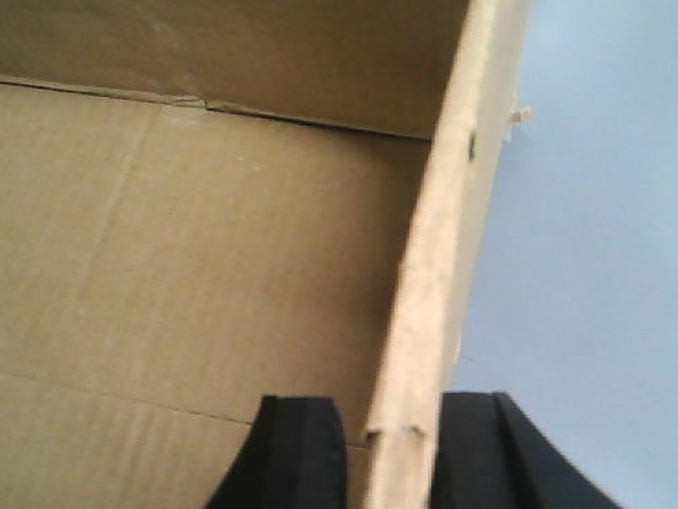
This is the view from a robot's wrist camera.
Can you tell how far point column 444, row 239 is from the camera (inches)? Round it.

4 inches.

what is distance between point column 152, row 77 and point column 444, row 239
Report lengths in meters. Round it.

Roughly 0.26 meters in a straight line.

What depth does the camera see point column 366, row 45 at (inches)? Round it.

11 inches.

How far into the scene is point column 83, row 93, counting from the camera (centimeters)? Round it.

It's about 36 centimeters away.

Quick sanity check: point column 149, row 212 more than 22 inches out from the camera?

No

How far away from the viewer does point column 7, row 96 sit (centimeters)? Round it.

Looks like 37 centimeters.

